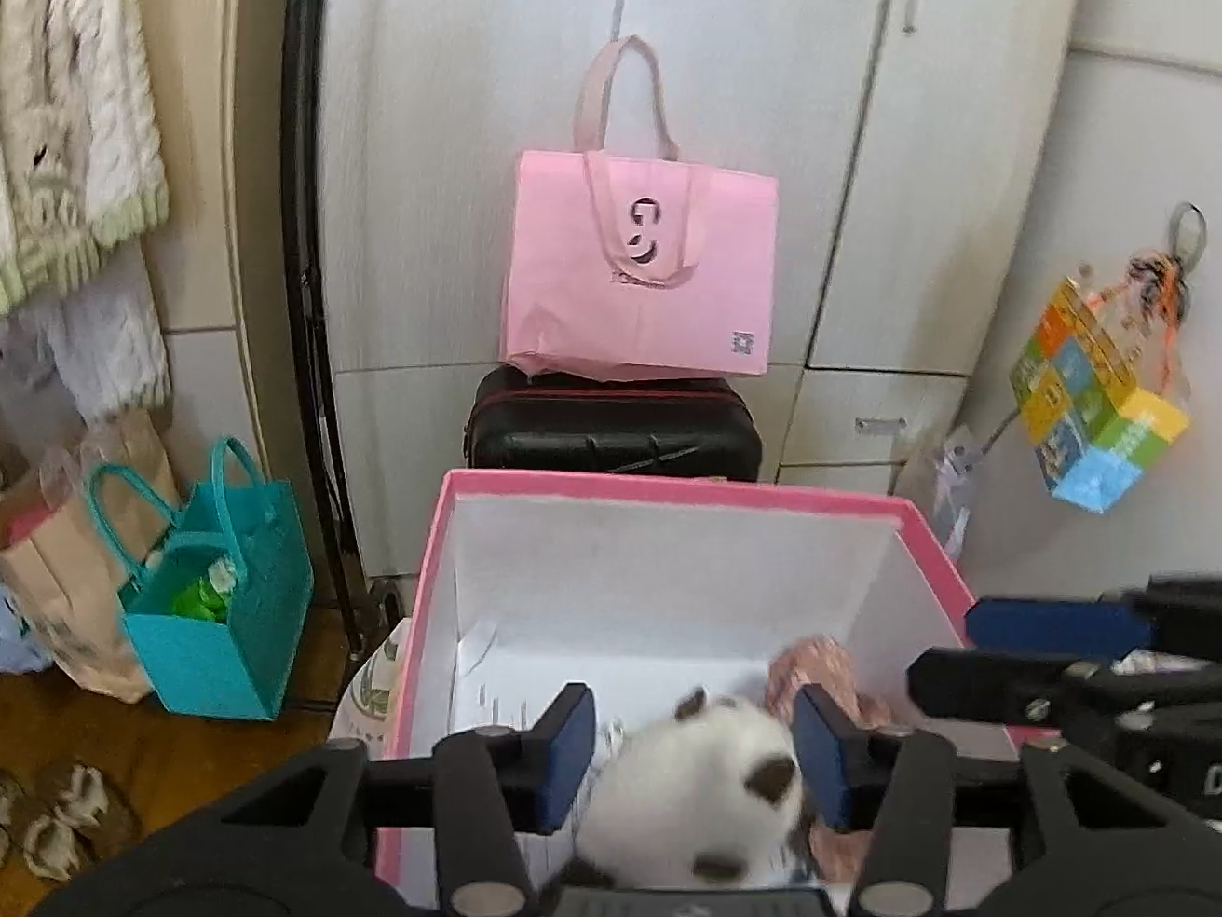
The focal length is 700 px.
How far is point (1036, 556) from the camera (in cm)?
102.1
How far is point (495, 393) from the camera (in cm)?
82.2
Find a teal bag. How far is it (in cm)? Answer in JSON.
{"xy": [225, 670], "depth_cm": 69.6}
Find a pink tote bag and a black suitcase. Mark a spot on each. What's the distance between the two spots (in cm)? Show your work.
Pink tote bag: at (640, 270), depth ≈ 76.1 cm
Black suitcase: at (551, 422), depth ≈ 78.0 cm
Offset across the image ≈ 20.3 cm
Depth offset = 78.0 - 76.1 = 1.9 cm
Straight-line distance = √(offset across the image² + depth offset²) = √(20.3² + 1.9²) = 20.4 cm
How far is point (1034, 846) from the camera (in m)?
0.069
